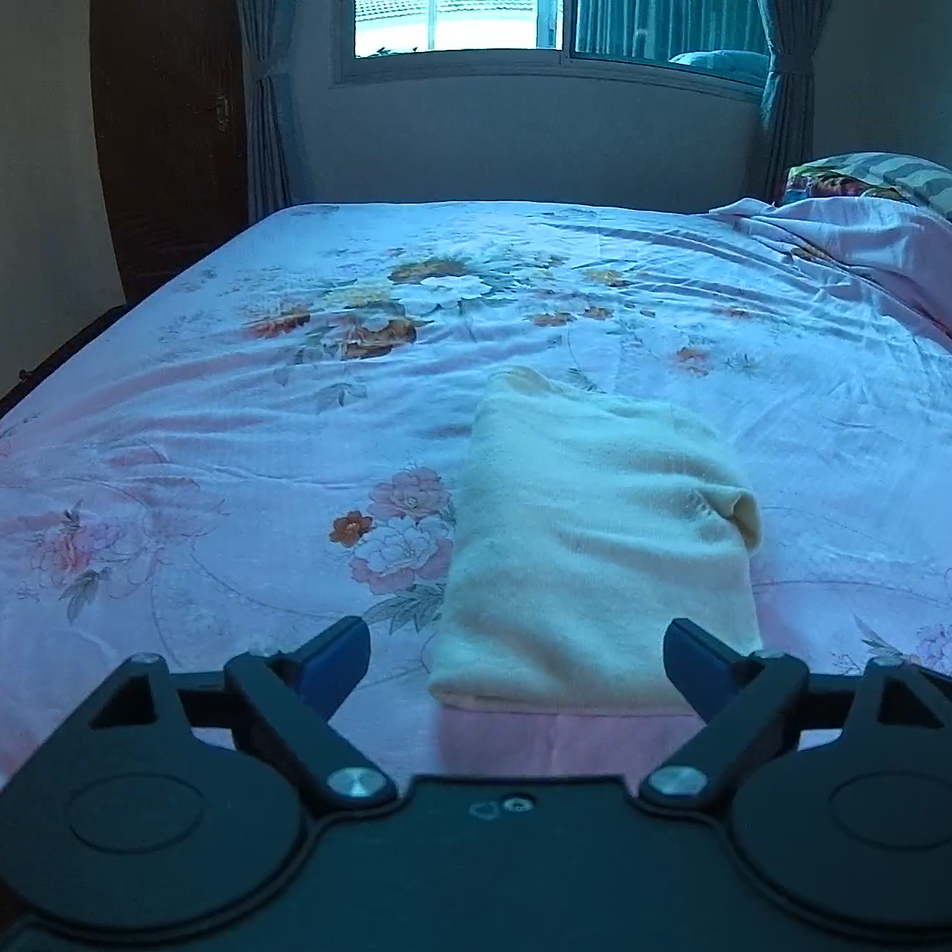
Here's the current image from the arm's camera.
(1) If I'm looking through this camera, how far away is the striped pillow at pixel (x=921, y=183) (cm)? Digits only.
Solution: 77.9
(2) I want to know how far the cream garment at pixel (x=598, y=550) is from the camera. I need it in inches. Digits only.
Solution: 12.2
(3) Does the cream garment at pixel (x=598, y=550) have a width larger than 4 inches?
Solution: yes
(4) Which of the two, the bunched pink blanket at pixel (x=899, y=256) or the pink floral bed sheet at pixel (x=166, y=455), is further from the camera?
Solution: bunched pink blanket
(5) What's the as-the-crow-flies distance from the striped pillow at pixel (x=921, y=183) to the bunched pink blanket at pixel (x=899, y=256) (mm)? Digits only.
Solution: 304
